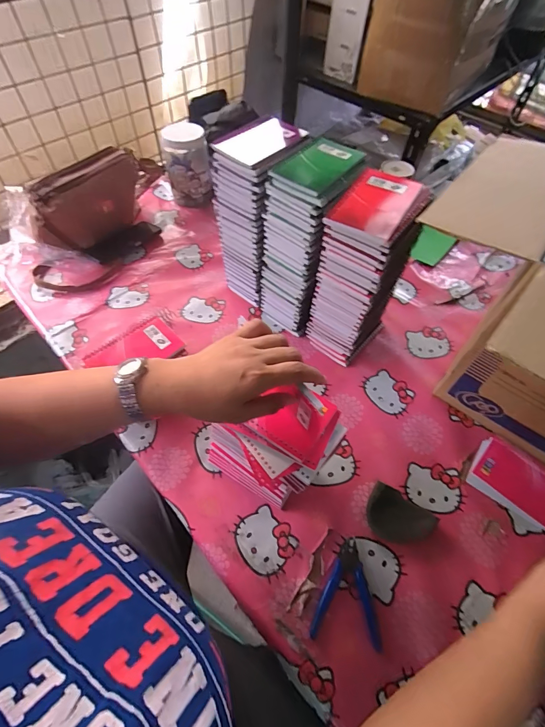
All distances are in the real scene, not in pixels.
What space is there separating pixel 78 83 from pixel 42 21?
107mm

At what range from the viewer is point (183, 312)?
2.351ft

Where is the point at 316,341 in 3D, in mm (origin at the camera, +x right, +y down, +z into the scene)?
(81, -41, 666)

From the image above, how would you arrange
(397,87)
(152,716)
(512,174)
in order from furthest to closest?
(397,87) → (512,174) → (152,716)

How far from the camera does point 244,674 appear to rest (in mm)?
436

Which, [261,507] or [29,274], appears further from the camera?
[29,274]

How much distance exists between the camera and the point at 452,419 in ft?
1.97

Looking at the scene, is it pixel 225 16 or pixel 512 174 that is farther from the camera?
pixel 225 16

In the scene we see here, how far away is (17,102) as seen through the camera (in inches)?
27.37

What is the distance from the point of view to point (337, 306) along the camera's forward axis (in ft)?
1.85

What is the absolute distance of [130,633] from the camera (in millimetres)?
225

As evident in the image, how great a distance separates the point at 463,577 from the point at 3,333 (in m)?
1.13

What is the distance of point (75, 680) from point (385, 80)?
43.44 inches

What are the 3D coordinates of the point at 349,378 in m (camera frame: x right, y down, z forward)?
(0.136, 0.027, 0.640)

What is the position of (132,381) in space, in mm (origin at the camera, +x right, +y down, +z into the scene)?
(-125, 16, 321)

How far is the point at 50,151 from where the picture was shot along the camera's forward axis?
0.79m

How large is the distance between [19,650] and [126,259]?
74.7 centimetres

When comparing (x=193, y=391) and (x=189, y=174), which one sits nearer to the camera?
(x=193, y=391)

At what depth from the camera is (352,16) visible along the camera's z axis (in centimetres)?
84.2

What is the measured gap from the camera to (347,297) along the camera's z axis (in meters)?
0.53

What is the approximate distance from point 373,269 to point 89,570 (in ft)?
1.41

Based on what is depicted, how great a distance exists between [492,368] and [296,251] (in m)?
0.33

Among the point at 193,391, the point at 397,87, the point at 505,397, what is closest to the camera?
the point at 193,391
